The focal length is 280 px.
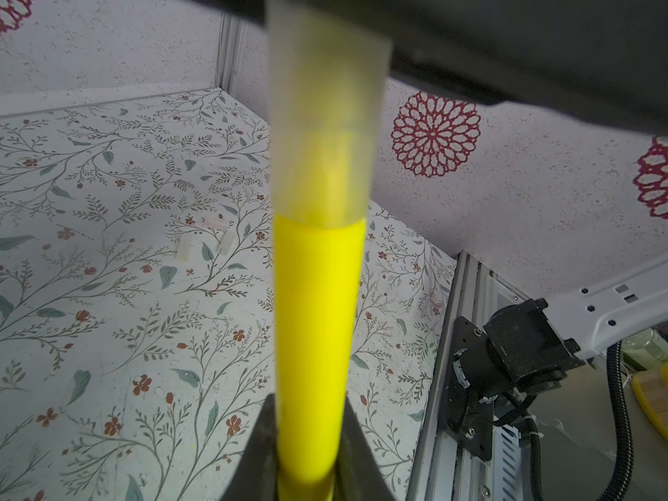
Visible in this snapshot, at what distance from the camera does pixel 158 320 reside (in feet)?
0.98

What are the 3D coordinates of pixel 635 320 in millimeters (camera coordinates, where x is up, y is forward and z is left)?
(-63, 300, -288)

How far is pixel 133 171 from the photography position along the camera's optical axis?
41.1 centimetres

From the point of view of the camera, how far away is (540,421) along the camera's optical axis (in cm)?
44.8

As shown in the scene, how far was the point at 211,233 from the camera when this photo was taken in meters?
0.40

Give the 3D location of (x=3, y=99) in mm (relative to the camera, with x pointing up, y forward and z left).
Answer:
(220, 384, 512)

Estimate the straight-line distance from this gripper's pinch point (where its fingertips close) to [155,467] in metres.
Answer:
0.23

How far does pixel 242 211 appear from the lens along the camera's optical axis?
458mm

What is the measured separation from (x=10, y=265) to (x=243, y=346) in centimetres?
25.6

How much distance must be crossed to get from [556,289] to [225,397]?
675 millimetres

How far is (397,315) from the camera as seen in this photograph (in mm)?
465

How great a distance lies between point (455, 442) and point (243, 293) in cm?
32.4

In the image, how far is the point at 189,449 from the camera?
24.6 cm

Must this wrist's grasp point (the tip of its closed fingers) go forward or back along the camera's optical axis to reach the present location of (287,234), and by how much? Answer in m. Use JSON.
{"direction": "back", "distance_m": 0.051}

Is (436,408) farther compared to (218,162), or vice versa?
(218,162)

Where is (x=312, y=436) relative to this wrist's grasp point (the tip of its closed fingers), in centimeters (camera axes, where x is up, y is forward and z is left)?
(1.2, -3.3, -0.5)

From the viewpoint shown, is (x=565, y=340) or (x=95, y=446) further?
(x=565, y=340)

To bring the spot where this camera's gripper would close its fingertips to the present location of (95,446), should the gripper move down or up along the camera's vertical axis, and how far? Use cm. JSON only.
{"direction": "down", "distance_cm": 10.3}

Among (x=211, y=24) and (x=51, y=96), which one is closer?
(x=51, y=96)

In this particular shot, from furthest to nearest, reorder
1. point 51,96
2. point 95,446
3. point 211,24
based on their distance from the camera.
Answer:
point 211,24
point 51,96
point 95,446

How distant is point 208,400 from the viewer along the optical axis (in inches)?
10.83

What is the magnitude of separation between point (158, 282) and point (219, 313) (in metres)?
0.08

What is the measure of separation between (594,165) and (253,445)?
662mm

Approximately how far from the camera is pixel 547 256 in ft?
2.00

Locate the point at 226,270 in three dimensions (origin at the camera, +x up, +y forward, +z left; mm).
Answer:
(-26, 375, 150)

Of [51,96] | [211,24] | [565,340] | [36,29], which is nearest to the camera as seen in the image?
[565,340]

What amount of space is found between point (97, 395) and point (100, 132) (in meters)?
0.40
